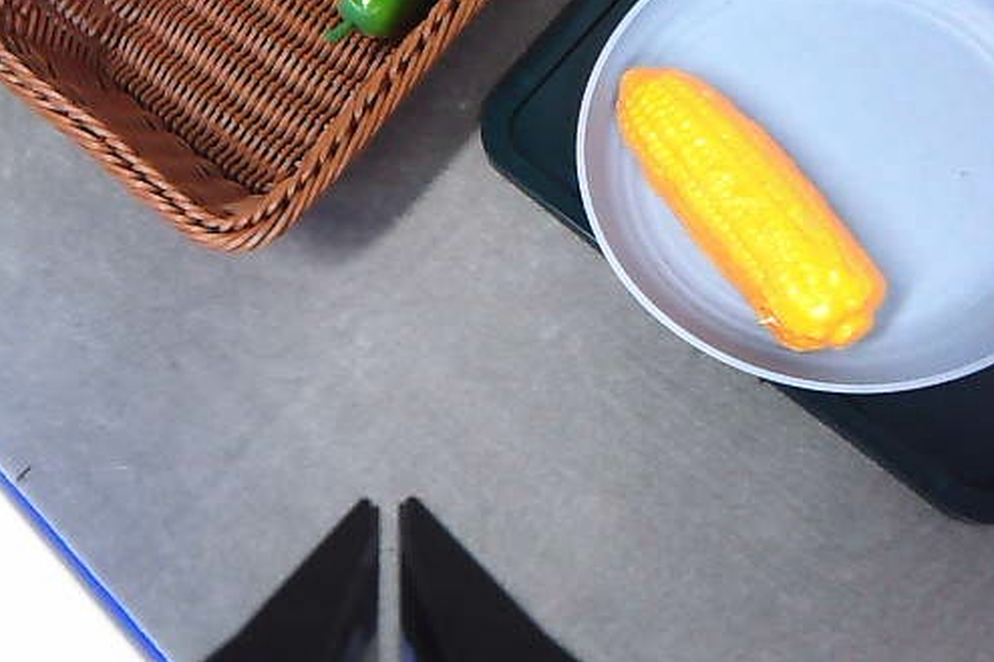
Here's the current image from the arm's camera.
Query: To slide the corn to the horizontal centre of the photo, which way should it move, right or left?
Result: Left
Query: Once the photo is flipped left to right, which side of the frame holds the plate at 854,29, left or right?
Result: Left
